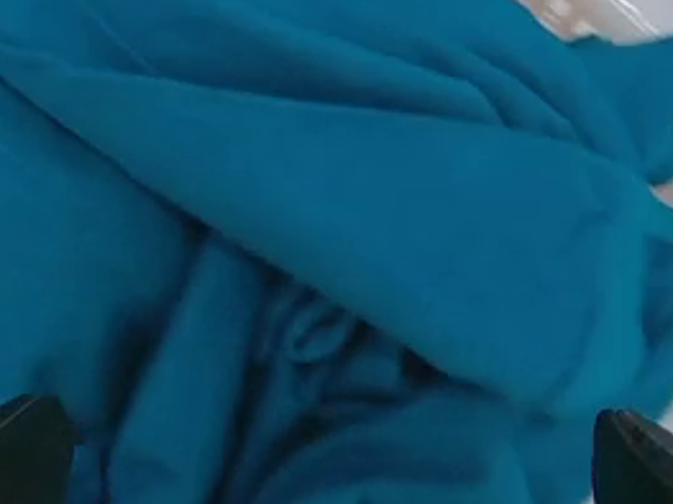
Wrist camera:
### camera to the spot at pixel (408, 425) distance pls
21.0 centimeters from the camera.

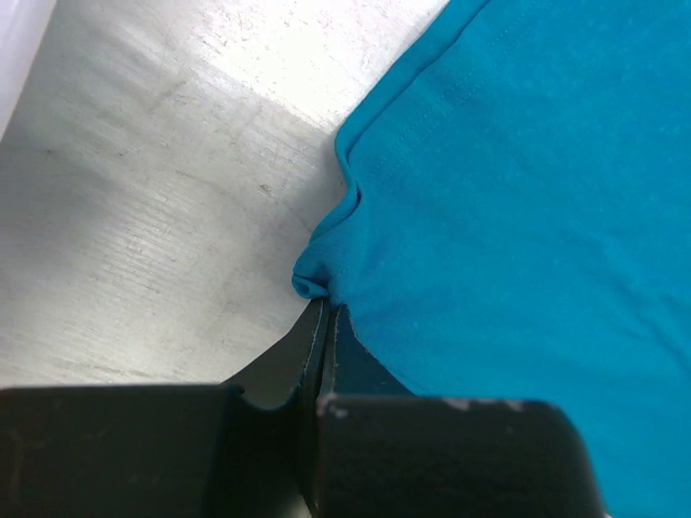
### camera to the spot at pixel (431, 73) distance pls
17.2 centimeters from the camera.

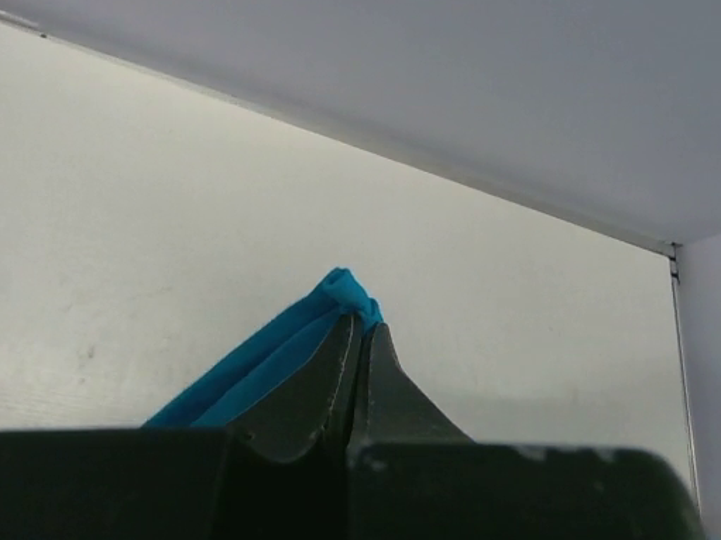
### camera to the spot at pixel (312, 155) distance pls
63.2 centimeters from the camera.

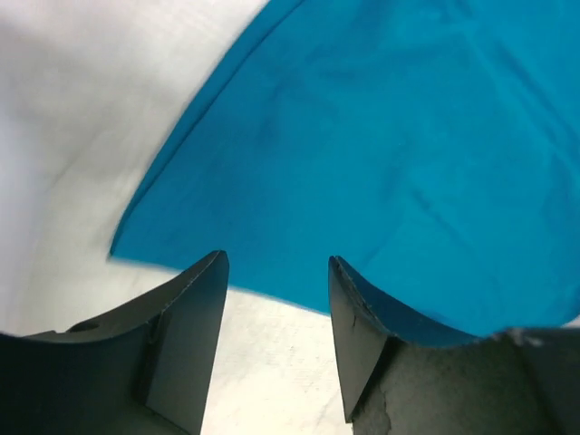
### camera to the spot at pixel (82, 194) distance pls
18.0 centimeters from the camera.

